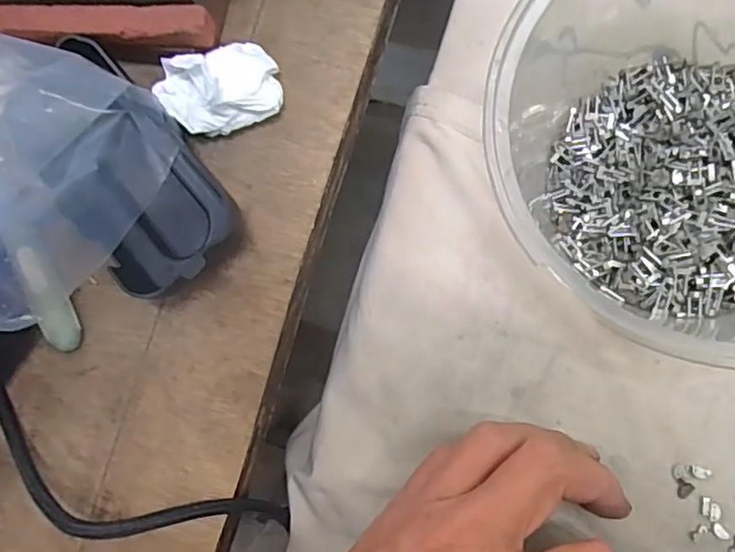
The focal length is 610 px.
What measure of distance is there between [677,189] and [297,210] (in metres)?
0.143

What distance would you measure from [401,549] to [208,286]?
0.123 meters

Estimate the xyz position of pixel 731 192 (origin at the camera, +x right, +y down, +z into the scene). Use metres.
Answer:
(0.131, -0.030, 0.214)

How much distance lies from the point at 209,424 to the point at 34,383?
80 millimetres

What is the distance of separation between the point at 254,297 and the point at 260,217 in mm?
32

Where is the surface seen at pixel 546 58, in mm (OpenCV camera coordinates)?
(77, -94, 259)

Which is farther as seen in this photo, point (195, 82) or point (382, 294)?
point (382, 294)

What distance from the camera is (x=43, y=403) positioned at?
0.257 metres

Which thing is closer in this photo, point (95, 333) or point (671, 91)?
point (671, 91)

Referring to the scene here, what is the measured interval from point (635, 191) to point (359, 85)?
0.114 m

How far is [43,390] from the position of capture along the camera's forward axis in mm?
258

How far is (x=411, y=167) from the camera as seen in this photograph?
0.269 m

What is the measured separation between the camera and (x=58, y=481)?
251 millimetres

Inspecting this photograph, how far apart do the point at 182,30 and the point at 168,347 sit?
0.400ft

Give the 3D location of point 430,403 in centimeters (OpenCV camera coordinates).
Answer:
(2.5, 5.1, 24.4)

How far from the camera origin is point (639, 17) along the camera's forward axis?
25.3 cm

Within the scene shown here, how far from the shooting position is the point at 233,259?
0.805 feet

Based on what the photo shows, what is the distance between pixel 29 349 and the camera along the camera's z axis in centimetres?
26.0

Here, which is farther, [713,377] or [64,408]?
[64,408]

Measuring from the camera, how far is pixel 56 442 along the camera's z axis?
252 mm

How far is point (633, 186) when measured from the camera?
22.5 centimetres
